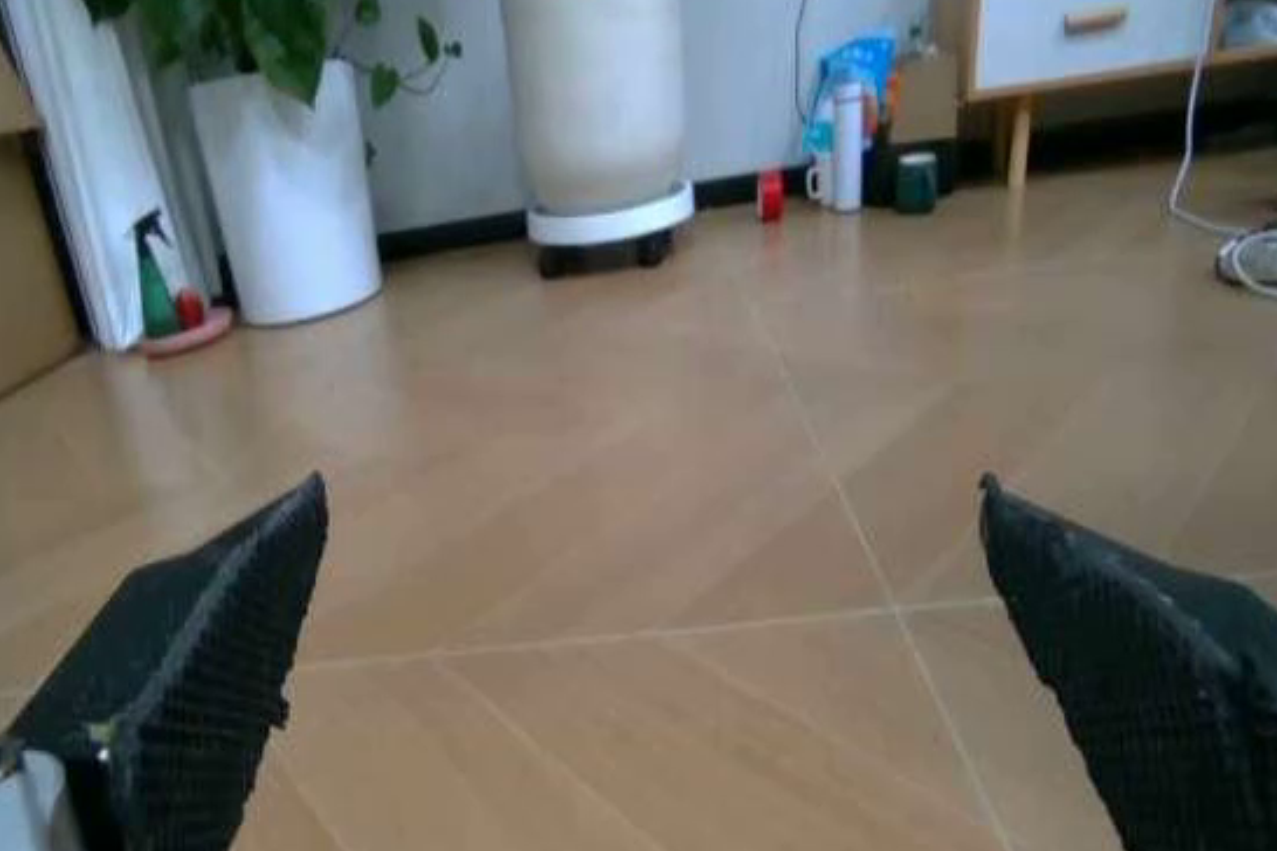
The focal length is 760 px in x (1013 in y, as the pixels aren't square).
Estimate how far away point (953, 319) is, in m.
1.160
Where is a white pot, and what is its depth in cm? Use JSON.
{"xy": [284, 162], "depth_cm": 166.3}
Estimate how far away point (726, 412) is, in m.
1.012
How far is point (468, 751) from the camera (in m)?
0.586
